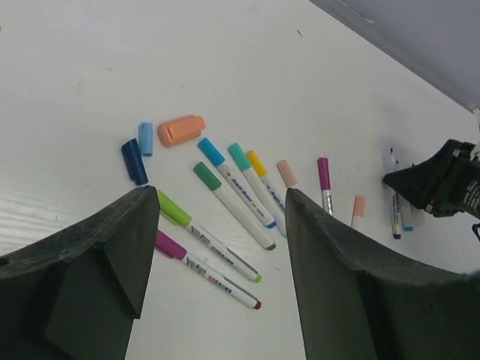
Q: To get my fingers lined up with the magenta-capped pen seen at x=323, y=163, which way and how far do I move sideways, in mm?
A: Close to 120 mm right.
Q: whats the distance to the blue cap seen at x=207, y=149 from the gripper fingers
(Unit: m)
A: Around 0.230 m to the blue cap seen at x=207, y=149.
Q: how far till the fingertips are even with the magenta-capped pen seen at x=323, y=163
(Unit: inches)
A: About 8.2 in, forward only.
